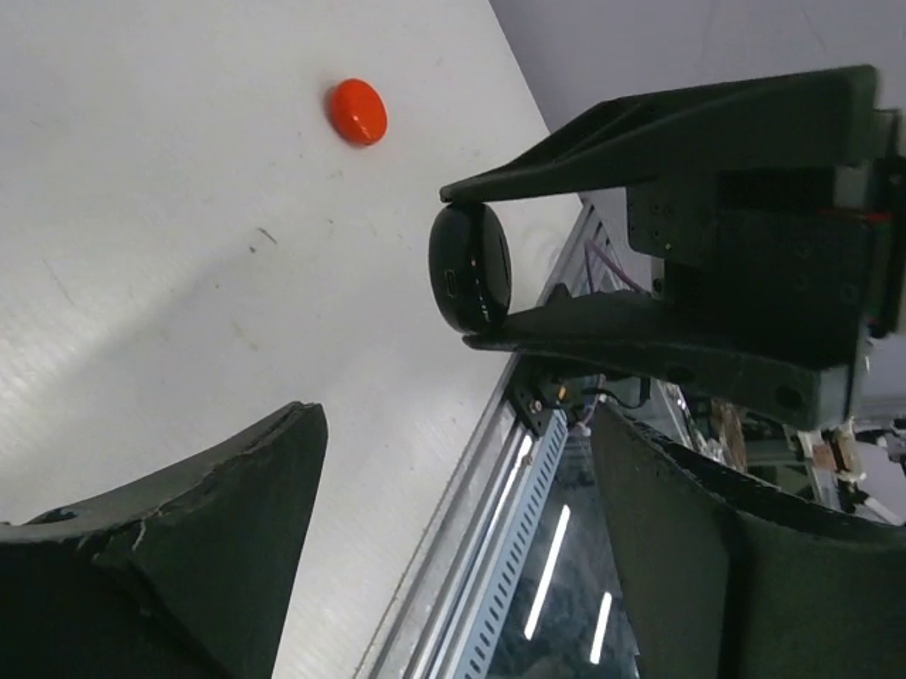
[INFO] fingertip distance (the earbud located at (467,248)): 5.9 cm.
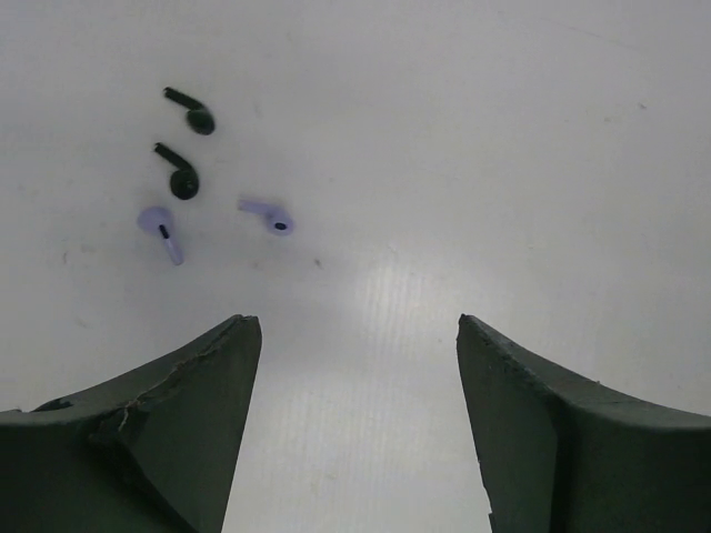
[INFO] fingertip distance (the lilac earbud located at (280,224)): 10.2 cm.
